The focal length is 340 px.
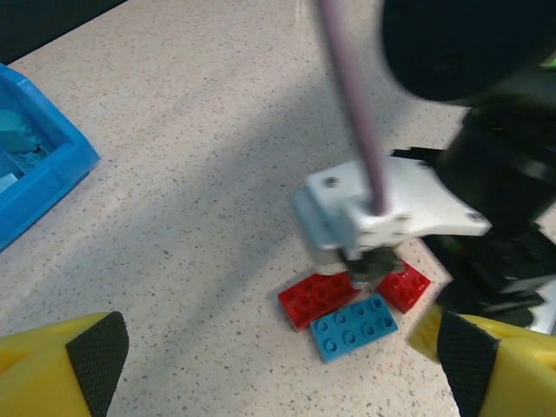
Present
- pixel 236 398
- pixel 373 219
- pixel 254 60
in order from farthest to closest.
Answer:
pixel 254 60 > pixel 236 398 > pixel 373 219

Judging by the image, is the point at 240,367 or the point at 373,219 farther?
the point at 240,367

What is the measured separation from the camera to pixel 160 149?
39.2 cm

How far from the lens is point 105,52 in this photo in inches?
19.46

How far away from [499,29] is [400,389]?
0.839 feet

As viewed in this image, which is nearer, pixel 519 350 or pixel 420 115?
pixel 519 350

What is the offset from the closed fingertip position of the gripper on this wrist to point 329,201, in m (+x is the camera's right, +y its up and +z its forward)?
(0.022, 0.037, 0.057)

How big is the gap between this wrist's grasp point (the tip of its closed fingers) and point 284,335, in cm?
20.2

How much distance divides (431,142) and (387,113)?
64 mm

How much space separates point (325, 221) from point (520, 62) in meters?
0.086

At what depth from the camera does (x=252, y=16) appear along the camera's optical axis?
0.535 meters

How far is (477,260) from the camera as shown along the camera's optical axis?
0.498 feet

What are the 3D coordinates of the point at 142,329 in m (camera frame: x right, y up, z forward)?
(-0.116, -0.103, 0.286)

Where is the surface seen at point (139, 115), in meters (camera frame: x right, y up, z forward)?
(-0.174, 0.117, 0.424)

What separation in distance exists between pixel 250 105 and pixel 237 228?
0.177 meters

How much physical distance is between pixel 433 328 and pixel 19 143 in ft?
1.349

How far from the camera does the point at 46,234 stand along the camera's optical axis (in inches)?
13.22

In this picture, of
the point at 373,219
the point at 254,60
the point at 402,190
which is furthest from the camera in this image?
the point at 254,60

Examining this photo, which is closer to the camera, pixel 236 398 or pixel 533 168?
pixel 533 168

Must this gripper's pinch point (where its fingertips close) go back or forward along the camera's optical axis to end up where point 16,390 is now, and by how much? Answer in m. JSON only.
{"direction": "back", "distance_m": 0.037}

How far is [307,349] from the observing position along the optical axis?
0.275 m

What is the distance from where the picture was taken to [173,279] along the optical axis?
0.309 meters

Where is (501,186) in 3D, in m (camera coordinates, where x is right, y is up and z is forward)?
(0.098, 0.010, 0.147)

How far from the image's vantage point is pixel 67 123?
0.315m

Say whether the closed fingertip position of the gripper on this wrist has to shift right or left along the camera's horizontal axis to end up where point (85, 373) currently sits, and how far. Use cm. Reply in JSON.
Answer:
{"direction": "left", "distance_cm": 4.4}

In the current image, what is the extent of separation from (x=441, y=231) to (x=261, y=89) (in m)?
0.351

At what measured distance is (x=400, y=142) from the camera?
0.390m
